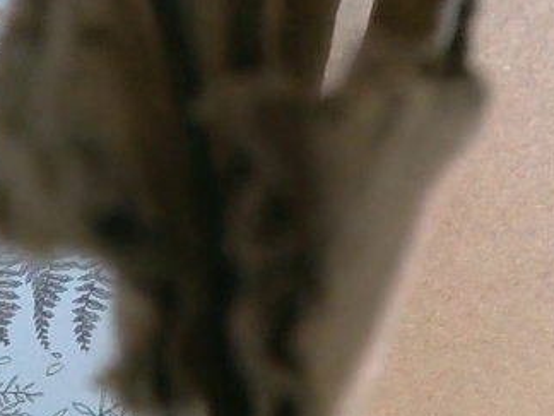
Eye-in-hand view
camera depth of the surface at (471, 413):
4.6 inches
depth to the surface at (96, 392):
7.4 inches
estimated 3D distance, the surface at (471, 413) to the surface at (82, 350):
4.8 inches
